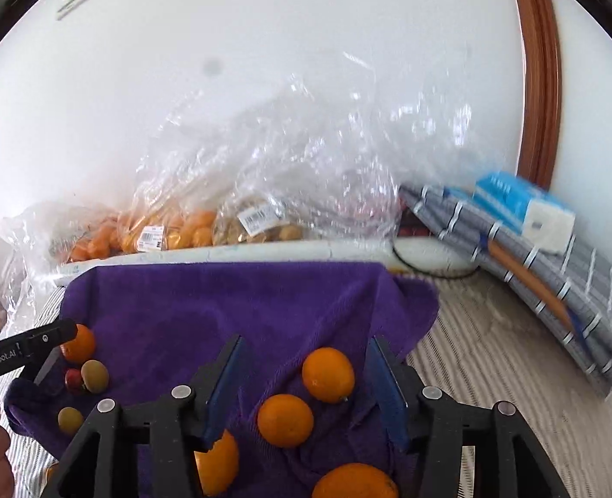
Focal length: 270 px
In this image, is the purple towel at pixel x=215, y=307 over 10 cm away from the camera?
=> yes
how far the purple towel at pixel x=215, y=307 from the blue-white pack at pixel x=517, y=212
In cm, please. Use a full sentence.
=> The estimated distance from the blue-white pack at pixel x=517, y=212 to the purple towel at pixel x=215, y=307 is 33.5 cm.
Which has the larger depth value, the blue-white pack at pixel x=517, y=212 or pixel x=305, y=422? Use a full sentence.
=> Of the two, the blue-white pack at pixel x=517, y=212 and pixel x=305, y=422, the farther is the blue-white pack at pixel x=517, y=212.
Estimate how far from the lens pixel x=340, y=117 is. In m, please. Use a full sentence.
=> From the lens, pixel x=340, y=117 is about 0.249 m away.
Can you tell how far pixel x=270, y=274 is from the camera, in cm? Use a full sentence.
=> From the lens, pixel x=270, y=274 is about 22.8 cm away.
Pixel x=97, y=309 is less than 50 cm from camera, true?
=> yes
